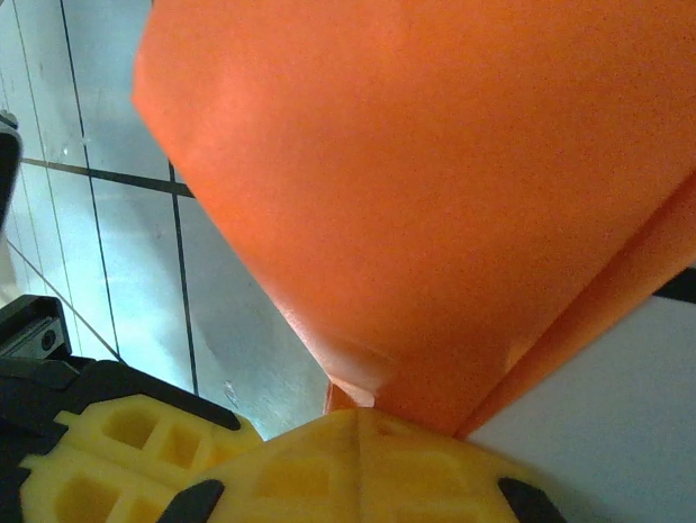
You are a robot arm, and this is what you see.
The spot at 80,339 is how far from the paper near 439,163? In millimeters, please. 327 millimeters
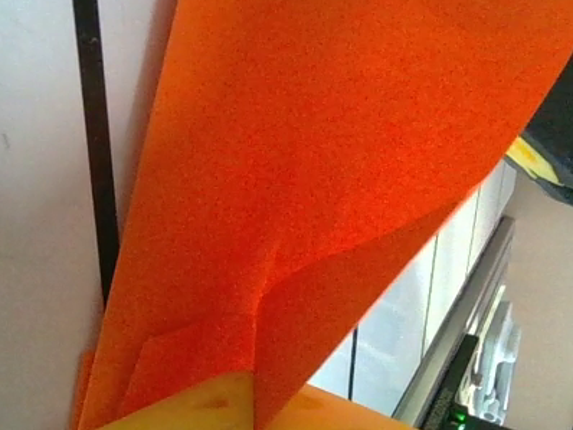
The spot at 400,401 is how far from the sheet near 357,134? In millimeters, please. 209 millimeters
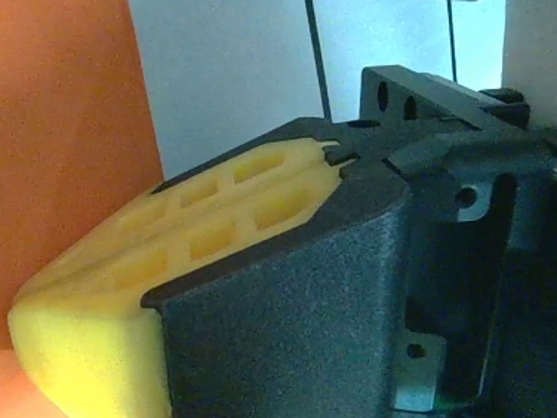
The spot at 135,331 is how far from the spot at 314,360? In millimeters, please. 25 millimeters
